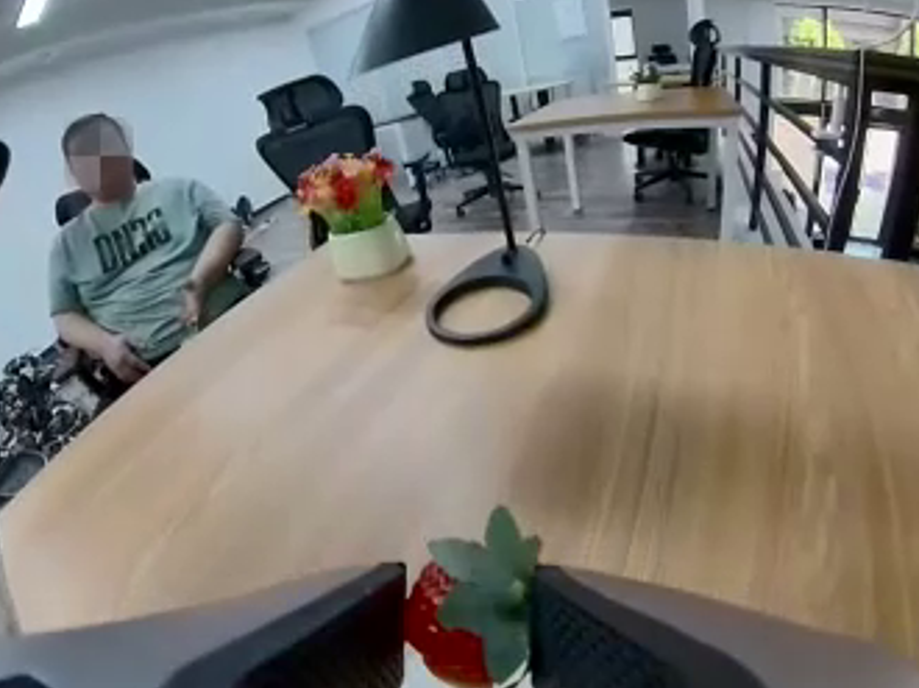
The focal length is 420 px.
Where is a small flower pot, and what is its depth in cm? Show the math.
Location: (368, 254)
Endpoints: (333, 262), (406, 243)
Apparent size = √((406 − 333)² + (262 − 243)²) = 75 px
Physical size ≈ 12.1 cm
Distance from the camera = focal length × physical size ÷ apparent size = 420 × 12.1 ÷ 75 = 67.8 cm
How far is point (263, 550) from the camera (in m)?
0.29
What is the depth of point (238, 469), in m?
0.36
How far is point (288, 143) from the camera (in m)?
1.44
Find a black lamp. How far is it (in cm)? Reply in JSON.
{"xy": [424, 6], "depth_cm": 28.0}
